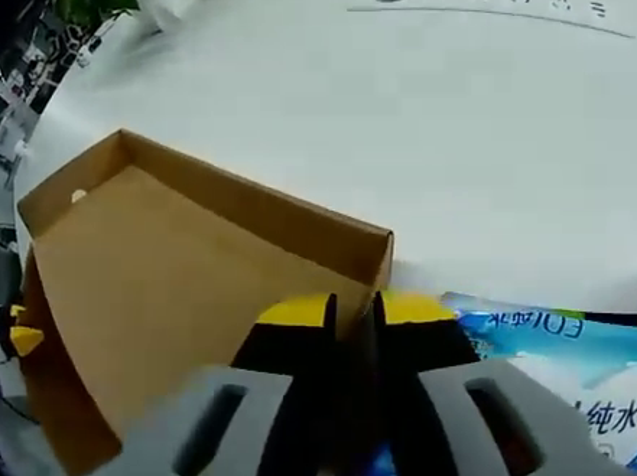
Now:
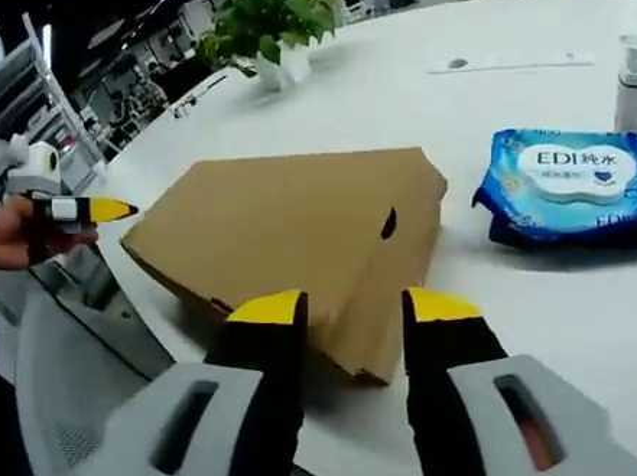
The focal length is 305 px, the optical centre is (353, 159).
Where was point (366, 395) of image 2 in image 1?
out of view
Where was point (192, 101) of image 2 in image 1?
[94, 45]
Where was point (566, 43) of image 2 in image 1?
out of view
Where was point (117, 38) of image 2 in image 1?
out of view
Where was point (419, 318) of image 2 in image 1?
on the gripper
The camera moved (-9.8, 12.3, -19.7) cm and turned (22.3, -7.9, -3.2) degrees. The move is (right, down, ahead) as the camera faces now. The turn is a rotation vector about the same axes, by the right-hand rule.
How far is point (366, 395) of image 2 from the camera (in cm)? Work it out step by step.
Match in image 1: out of view, so can't triangulate
Depth: about 16.5 cm
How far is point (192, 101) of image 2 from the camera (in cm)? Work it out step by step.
Match in image 1: (94, 45)
Lens distortion: too large to triangulate
Depth: about 122.3 cm
